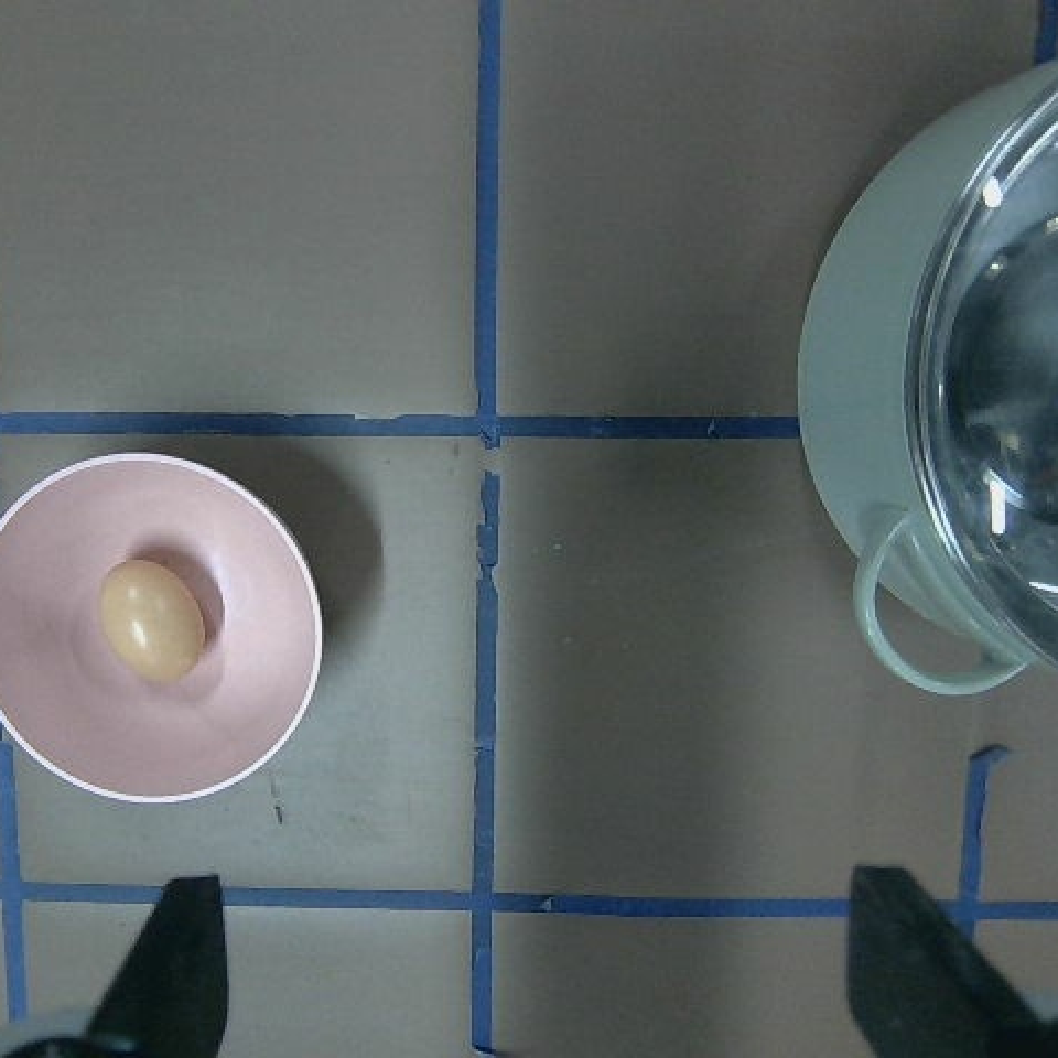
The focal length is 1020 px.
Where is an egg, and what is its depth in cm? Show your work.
Position in the image: (150, 618)
Opposite edges: (107, 576), (195, 663)
Span in the image = √((195 − 107)² + (663 − 576)²) = 124 px
Physical span ≈ 5.5 cm
Depth = focal length × physical span / span in the image = 1020 × 5.5 / 124 = 45.2 cm
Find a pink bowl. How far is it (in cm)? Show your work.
Position in the image: (122, 737)
Opposite edges: (145, 455), (145, 801)
Span in the image = 801 − 455 = 346 px
Physical span ≈ 14.8 cm
Depth = focal length × physical span / span in the image = 1020 × 14.8 / 346 = 43.6 cm
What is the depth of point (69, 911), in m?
0.520
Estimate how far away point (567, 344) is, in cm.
46.8
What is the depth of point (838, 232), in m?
0.420
